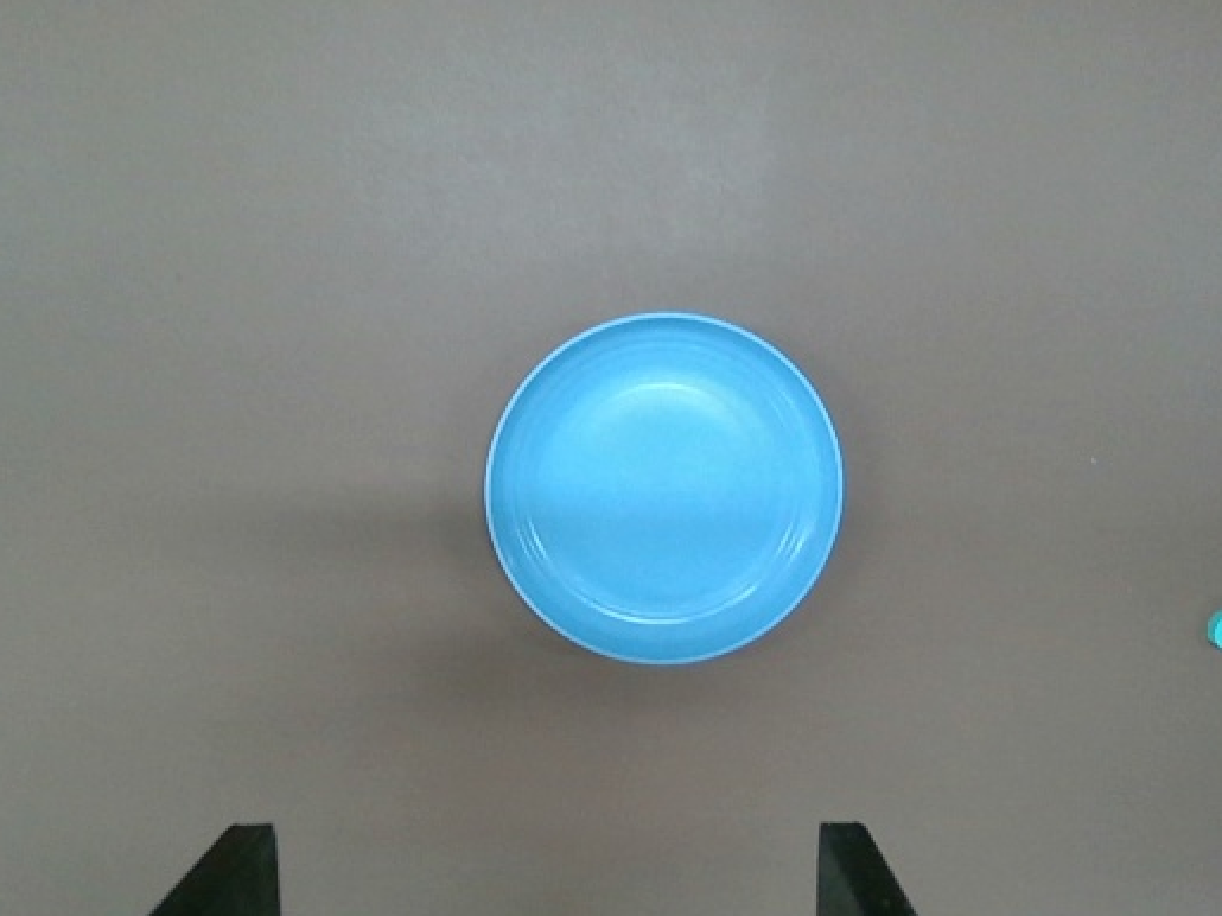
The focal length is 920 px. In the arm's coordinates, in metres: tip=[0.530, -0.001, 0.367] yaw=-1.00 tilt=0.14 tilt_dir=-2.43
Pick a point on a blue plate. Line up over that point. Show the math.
Blue plate: pixel (665, 466)
Where the gripper would land: (575, 460)
Offset right in the picture ≈ 0.050 m
Offset up in the picture ≈ -0.005 m
Picture right, in the arm's axes = (cos(yaw), sin(yaw)) = (cos(-1.00), sin(-1.00)) = (0.540, -0.841)
Picture up, in the arm's axes = (-sin(yaw), cos(yaw)) = (0.841, 0.540)
Move = offset right × picture right + offset up × picture up = 0.050 × (0.540, -0.841) + (-0.005) × (0.841, 0.540) = (0.023, -0.045) m
Target = tip + move = (0.530, -0.001) + (0.023, -0.045) = (0.553, -0.046) m
Length of the move = √(0.023² + (-0.045)²) = 0.051 m
Lined up before the move (within 0.02 m)? 0.051 ≥ 0.02, so no
